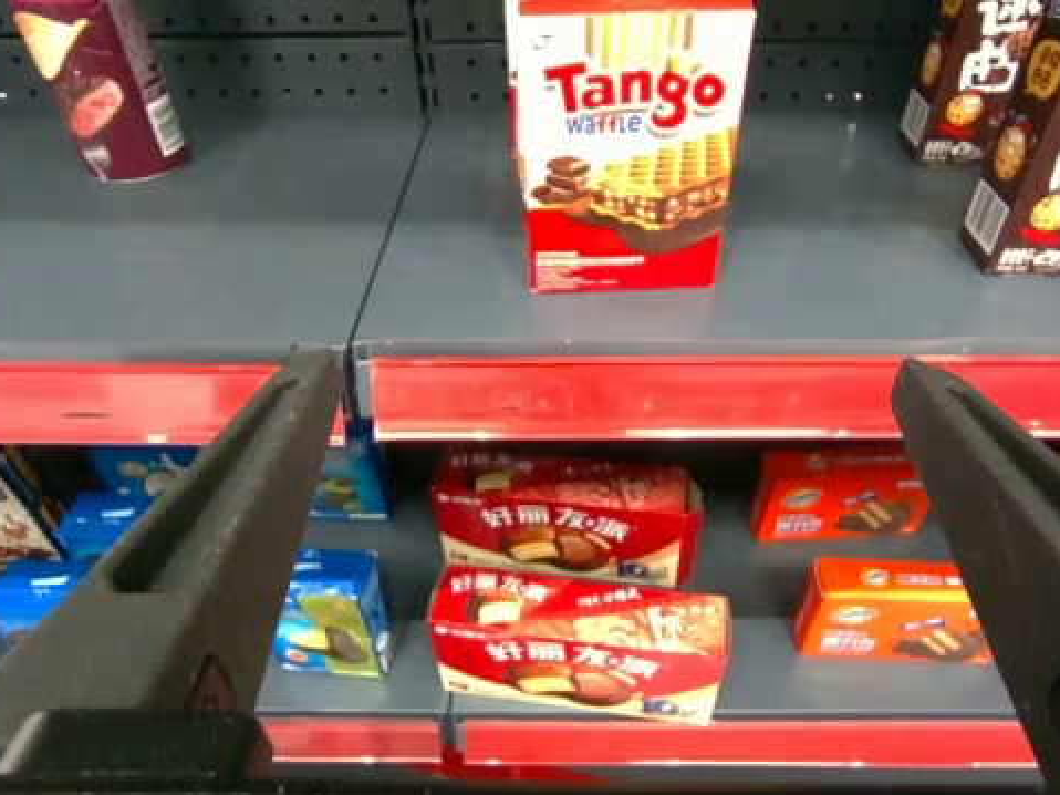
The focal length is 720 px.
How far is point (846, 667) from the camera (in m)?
0.60
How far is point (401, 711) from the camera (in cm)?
58.3
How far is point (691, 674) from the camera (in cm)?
53.5
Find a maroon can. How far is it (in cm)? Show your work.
Location: (82, 34)
Edge pixels: (57, 102), (153, 55)
Size in pixels = sqrt((153 - 57)^2 + (102 - 55)^2) = 107 px
Physical size: about 6.5 cm
Depth = focal length * physical size / size in pixels = 720 * 6.5 / 107 = 43.7 cm
